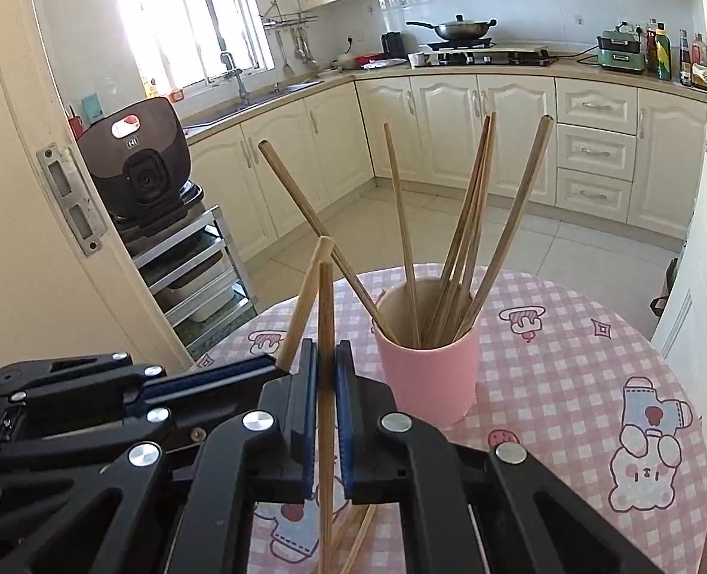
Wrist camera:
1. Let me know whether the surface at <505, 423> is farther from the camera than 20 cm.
yes
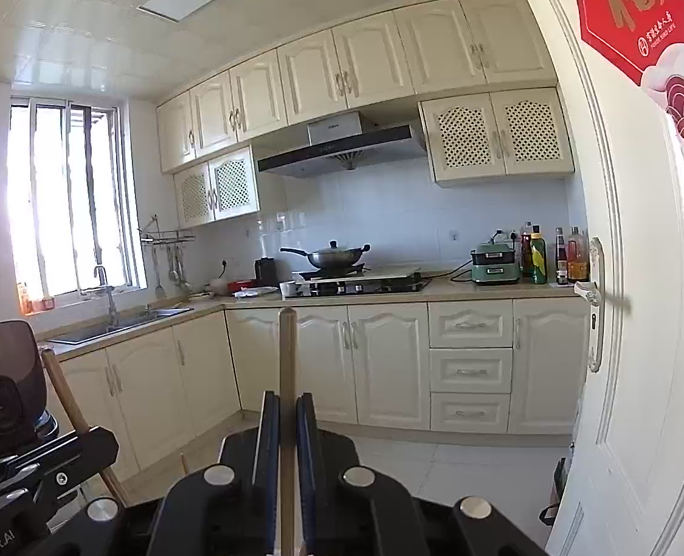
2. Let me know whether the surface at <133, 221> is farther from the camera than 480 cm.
no
